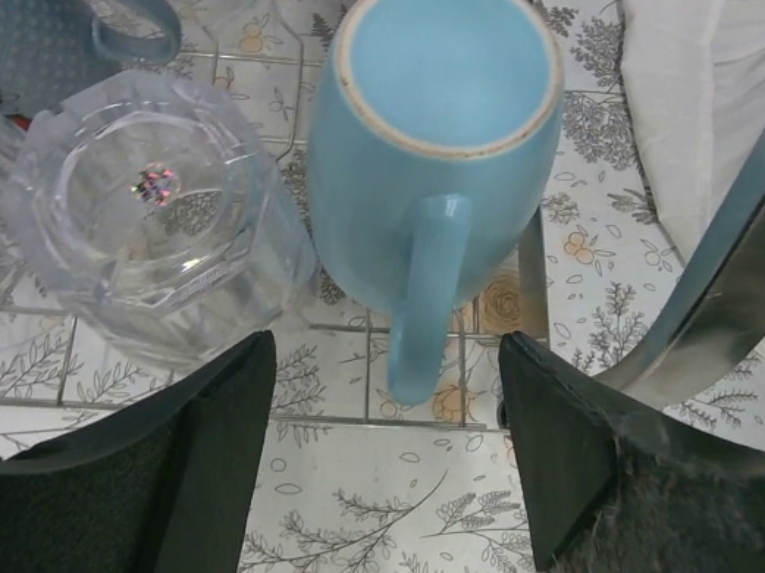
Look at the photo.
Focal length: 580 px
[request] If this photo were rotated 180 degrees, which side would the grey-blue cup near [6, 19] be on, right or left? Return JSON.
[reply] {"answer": "right"}
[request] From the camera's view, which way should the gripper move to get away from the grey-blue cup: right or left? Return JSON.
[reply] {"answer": "right"}
